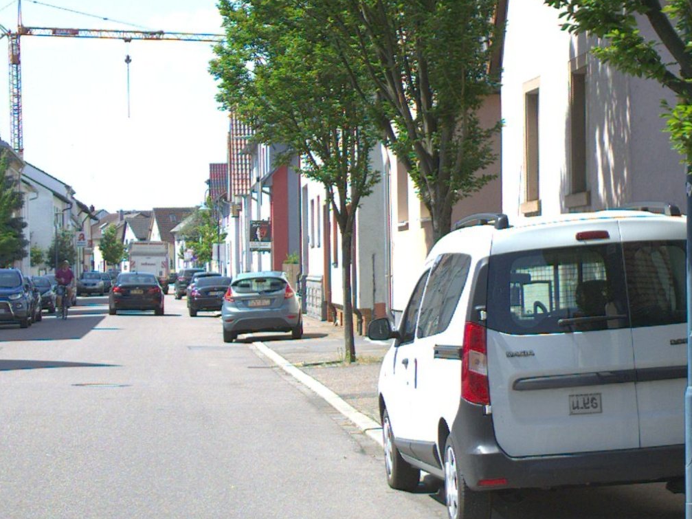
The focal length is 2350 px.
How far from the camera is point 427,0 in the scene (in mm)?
22262

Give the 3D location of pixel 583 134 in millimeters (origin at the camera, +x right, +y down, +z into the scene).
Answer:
(2653, -1394, 26512)

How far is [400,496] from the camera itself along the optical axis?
15.9m

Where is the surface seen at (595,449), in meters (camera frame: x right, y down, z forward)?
(1.38, 1.04, 12.99)

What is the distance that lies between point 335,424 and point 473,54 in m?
3.76

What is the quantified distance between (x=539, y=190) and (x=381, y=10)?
6756mm

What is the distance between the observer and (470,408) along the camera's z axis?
13.3 metres

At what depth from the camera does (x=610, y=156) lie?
979 inches

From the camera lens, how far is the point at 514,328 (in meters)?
13.0

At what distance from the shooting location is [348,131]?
35839mm

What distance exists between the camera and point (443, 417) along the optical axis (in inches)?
562

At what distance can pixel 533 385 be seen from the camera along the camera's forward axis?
42.7 feet

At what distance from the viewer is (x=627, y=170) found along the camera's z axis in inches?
949

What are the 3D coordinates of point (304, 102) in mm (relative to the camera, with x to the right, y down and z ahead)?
(-649, -2412, 36400)

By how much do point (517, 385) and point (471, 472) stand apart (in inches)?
32.8
